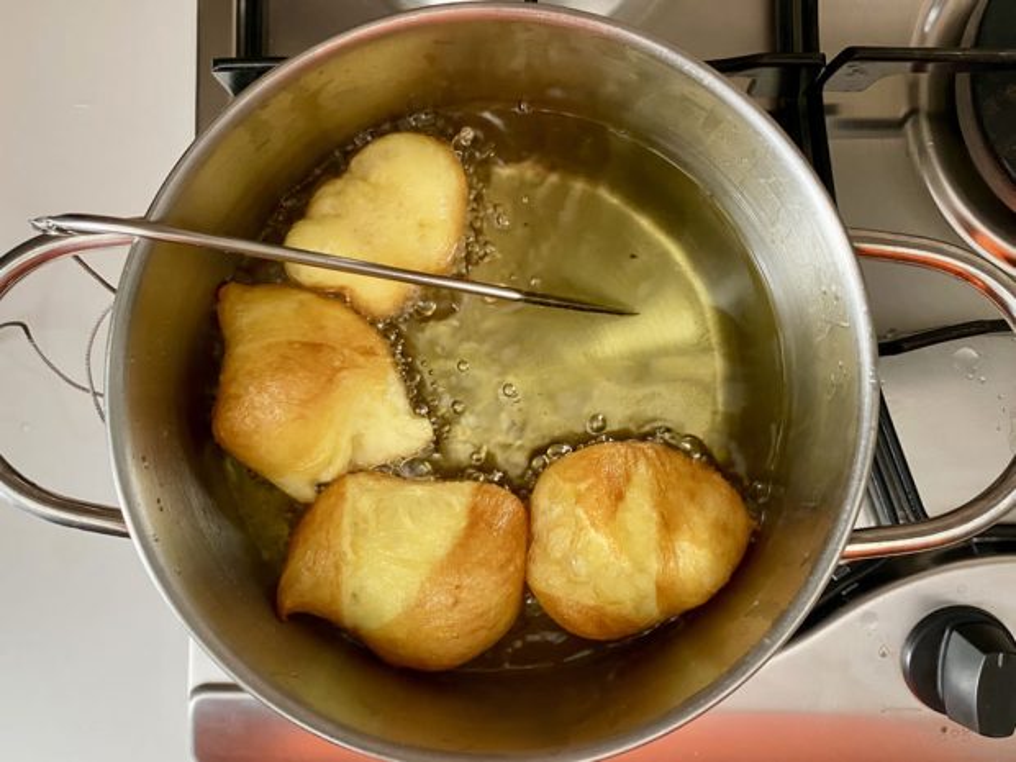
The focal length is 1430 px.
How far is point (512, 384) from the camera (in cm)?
52.5
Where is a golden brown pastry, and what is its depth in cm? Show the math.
Position in the image: (412, 566)
Edge pixels: (287, 559), (523, 576)
Size in the image = sqrt((523 - 287)^2 + (576 - 559)^2) = 237 px
Actual size: about 8.0 cm
Distance = focal length * actual size / size in the image = 1430 * 8.0 / 237 = 48.3 cm
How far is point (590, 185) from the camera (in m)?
0.541
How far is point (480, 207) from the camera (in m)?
0.534
